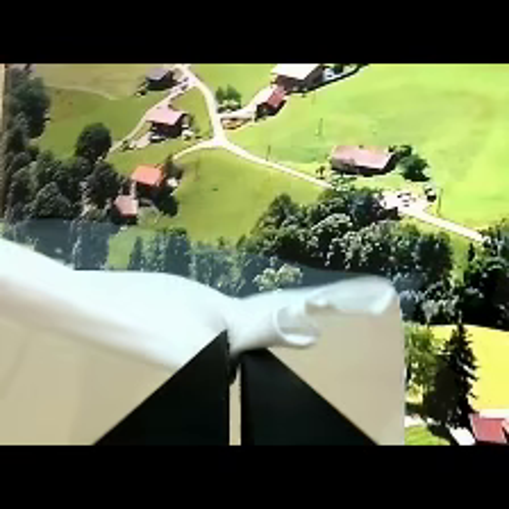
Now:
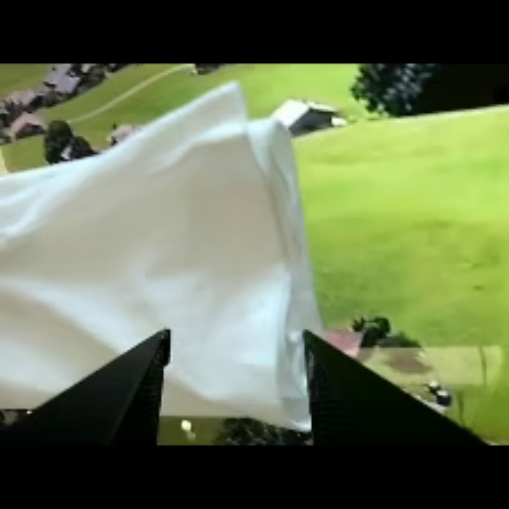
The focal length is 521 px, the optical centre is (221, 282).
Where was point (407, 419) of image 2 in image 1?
on the gripper
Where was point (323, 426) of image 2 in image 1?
on the gripper
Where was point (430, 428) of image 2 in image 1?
on the gripper
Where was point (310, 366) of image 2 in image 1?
on the gripper
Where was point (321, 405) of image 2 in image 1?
on the gripper
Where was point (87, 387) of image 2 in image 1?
on the gripper
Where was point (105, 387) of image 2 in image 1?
on the gripper
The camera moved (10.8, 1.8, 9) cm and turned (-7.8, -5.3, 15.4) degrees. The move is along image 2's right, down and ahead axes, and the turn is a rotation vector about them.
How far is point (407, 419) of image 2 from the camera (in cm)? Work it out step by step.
Same point in image 1: it moves with the camera, so can't triangulate
Estimated depth ≈ 10.7 cm
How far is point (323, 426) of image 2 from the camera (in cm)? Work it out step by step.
Same point in image 1: it moves with the camera, so can't triangulate
Estimated depth ≈ 14.0 cm
